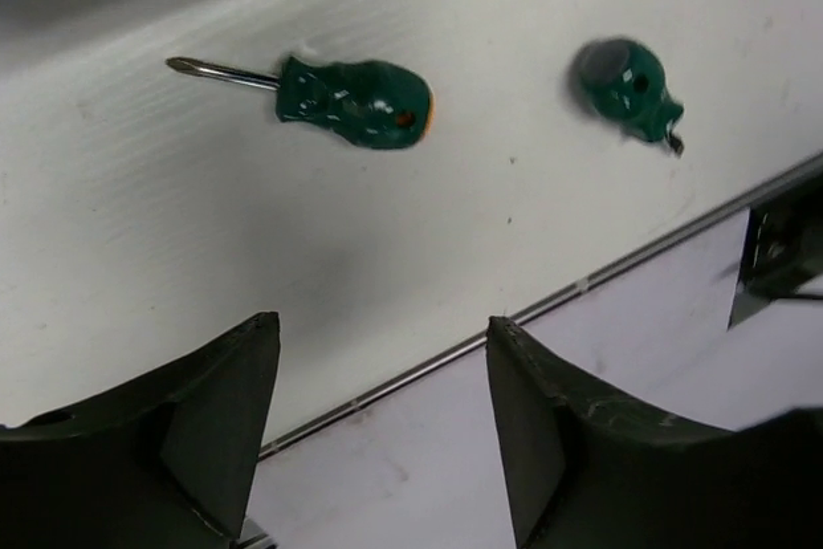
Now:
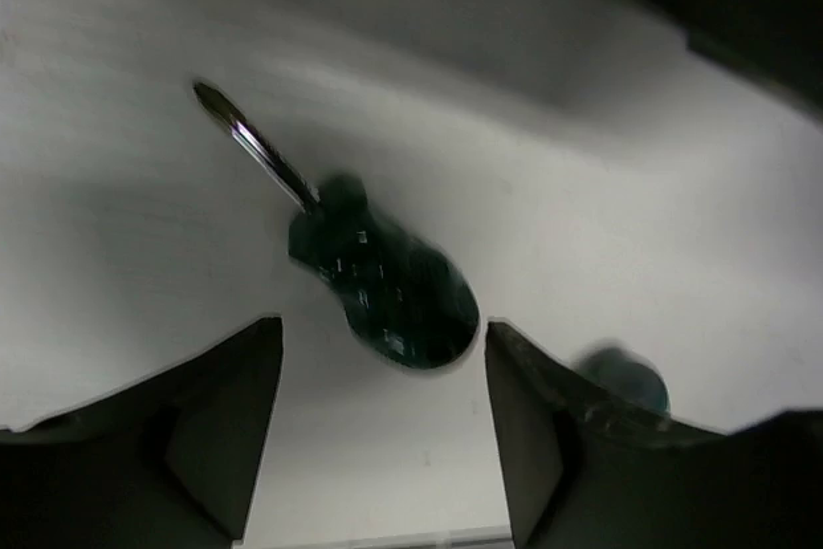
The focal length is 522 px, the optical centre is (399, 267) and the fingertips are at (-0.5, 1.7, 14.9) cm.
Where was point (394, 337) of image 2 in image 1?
[367, 128]
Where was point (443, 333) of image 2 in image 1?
[400, 105]
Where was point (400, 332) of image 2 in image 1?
[372, 122]
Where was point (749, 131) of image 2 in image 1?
out of view
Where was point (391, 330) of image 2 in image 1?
[366, 125]
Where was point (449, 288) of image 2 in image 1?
[383, 76]
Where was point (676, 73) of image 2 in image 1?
out of view
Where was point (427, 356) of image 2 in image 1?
[397, 125]
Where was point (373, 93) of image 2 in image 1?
out of view
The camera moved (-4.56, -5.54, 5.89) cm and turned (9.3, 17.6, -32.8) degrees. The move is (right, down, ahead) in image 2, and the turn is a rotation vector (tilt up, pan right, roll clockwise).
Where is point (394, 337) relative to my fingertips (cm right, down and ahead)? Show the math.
Match in image 1: (367, 128)
Lens distortion: small
Without the rotation = (367, 128) rotated by (-9.3, -17.6, 32.8) degrees = (271, 167)
Shift in y = 167 − 337 = -170 px
Pixels from centre = 167 − 267 = -100 px
Depth = (focal length × move down − pixels from centre × move ahead) / shift = (522 × (-5.54) − (-100) × 5.89) / (-170) = (-2891.88 − (-589)) / (-170) = -2302.88 / (-170) = 13.5 cm
Right of the camera = (x − centre x) × depth / focal length = (394 − 399) × 13.5 / 522 = -0.1 cm
Down from the camera = (y − centre y) × depth / focal length = (337 − 267) × 13.5 / 522 = 1.8 cm
From the fingertips = (right, down, depth) − fingertips = (-0.1, 1.8, 13.5) − (-0.5, 1.7, 14.9) = (0.4, 0.1, -1.4) cm
Between the fingers? maybe
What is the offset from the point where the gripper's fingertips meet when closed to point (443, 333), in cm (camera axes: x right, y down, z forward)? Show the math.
Match in image 1: (400, 105)
Lens distortion: small
Without the rotation = (400, 105) rotated by (-9.3, -17.6, 32.8) degrees = (311, 169)
Shift in y = 169 − 333 = -164 px
Pixels from centre = 169 − 267 = -98 px
Depth = (focal length × move down − pixels from centre × move ahead) / shift = (522 × (-5.54) − (-98) × 5.89) / (-164) = (-2891.88 − (-577.22)) / (-164) = -2314.66 / (-164) = 14.1 cm
Right of the camera = (x − centre x) × depth / focal length = (443 − 399) × 14.1 / 522 = 1.2 cm
Down from the camera = (y − centre y) × depth / focal length = (333 − 267) × 14.1 / 522 = 1.8 cm
From the fingertips = (right, down, depth) − fingertips = (1.2, 1.8, 14.1) − (-0.5, 1.7, 14.9) = (1.7, 0.1, -0.8) cm
Between the fingers? yes
